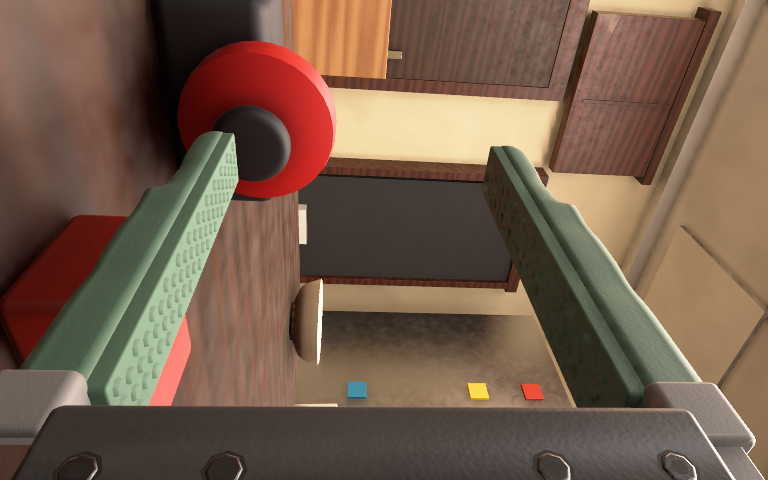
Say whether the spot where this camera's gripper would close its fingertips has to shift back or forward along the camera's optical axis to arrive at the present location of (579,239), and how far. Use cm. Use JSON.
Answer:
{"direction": "back", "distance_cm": 4.7}

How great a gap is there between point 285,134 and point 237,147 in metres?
0.020

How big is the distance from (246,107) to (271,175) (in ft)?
0.095

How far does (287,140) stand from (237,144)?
0.065ft

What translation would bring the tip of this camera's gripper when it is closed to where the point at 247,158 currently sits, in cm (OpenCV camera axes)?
(-4.9, -0.8, 4.0)

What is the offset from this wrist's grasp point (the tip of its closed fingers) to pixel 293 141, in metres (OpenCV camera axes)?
(-0.032, -0.017, 0.052)

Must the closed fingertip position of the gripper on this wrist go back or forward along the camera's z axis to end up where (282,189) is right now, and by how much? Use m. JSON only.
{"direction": "forward", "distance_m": 0.068}

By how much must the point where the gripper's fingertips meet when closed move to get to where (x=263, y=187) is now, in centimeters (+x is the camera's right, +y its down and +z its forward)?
(-4.9, 0.1, 6.6)

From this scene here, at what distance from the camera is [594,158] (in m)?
3.041

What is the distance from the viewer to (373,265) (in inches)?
134.75

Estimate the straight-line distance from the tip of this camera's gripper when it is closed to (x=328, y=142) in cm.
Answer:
6.3

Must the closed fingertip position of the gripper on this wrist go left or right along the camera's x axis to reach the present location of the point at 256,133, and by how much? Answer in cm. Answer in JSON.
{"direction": "left", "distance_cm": 4.4}

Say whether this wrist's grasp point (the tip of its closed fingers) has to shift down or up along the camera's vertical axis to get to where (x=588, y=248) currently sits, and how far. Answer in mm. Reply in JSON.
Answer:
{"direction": "down", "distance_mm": 27}

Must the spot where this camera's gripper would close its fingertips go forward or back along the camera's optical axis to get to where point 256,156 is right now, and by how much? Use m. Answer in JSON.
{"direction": "forward", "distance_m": 0.039}

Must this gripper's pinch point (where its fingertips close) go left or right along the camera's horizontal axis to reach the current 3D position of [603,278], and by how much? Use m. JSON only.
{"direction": "right", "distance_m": 0.053}

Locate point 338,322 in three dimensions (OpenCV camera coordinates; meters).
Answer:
(-0.279, 0.505, 3.109)

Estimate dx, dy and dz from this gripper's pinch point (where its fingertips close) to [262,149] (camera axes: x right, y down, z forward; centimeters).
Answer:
(-4.2, -1.1, 3.8)

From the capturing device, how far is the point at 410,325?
3.135 meters

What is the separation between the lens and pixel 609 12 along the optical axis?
2.621 metres

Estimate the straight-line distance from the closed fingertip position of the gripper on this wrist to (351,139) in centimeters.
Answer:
291.3
